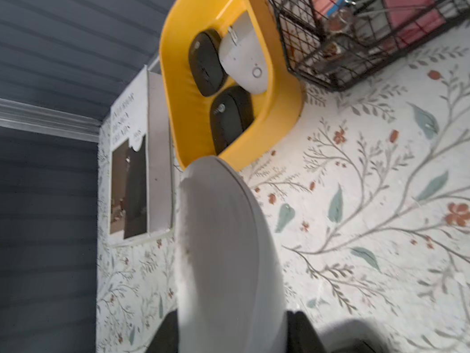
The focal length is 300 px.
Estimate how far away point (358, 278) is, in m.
0.253
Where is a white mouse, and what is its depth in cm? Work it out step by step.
Position in the image: (242, 55)
Opposite edges: (230, 27), (256, 94)
Apparent size = √((256 − 230)² + (94 − 27)²) = 72 px
Real size ≈ 8.4 cm
Depth = focal length × real size / apparent size = 300 × 8.4 / 72 = 35.0 cm
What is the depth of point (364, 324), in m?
0.243
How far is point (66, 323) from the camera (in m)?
0.656
